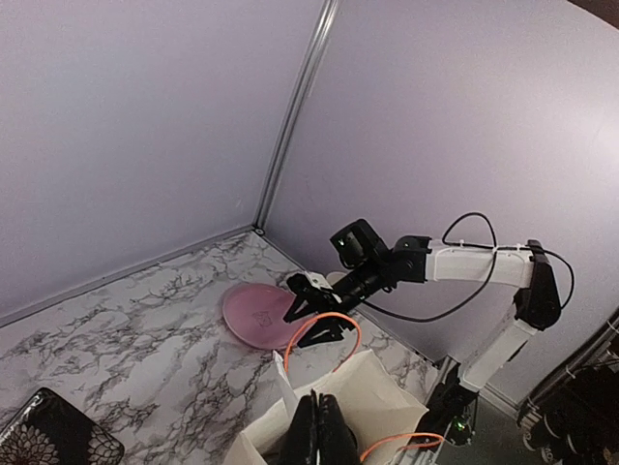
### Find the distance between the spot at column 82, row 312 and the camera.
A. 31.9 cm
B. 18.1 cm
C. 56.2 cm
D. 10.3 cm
C. 56.2 cm

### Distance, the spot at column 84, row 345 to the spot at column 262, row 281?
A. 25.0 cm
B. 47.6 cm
B. 47.6 cm

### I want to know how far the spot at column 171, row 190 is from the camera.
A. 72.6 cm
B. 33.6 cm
A. 72.6 cm

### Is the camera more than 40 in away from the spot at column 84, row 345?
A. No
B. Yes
A. No

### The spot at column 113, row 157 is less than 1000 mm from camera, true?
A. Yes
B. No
A. Yes

